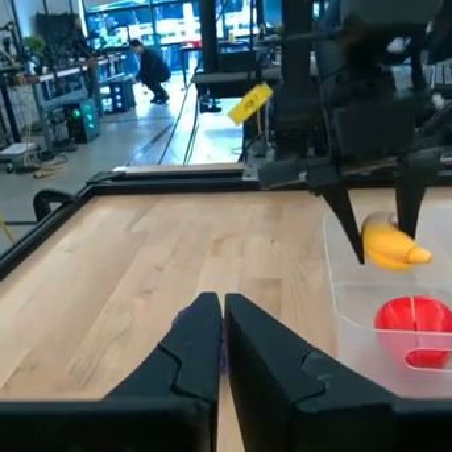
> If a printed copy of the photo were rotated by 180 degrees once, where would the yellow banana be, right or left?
left
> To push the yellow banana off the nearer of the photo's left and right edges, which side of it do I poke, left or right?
left
